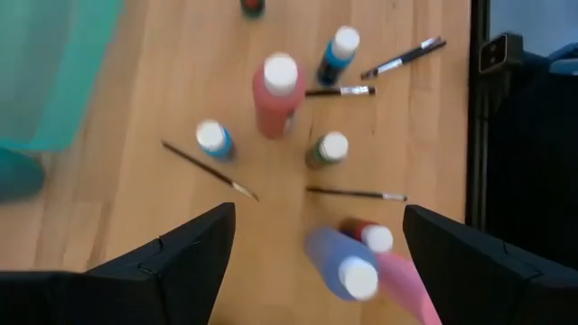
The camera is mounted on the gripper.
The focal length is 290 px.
Which side of the frame, left or right, would you cut away to lose the purple bottle at pixel (341, 258) while keeping the paintbrush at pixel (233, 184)? Return JSON.
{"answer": "right"}
Which way do you tap the paintbrush, right or left in this view, to open the gap between it and the purple bottle at pixel (341, 258)? Return JSON.
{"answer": "left"}
If they were exactly equal in size, which would fill more of the frame: the paintbrush or the purple bottle at pixel (341, 258)? Return JSON.
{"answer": "the purple bottle"}
